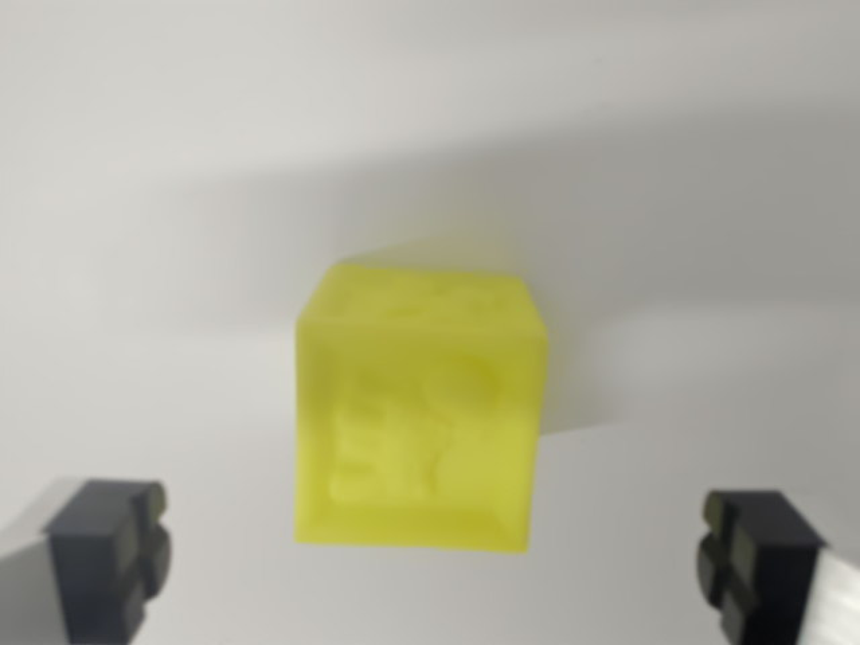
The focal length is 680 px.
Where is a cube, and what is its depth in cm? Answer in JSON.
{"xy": [422, 363], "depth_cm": 14.8}
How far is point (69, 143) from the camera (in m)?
0.182
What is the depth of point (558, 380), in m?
0.201
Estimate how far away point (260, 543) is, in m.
0.217
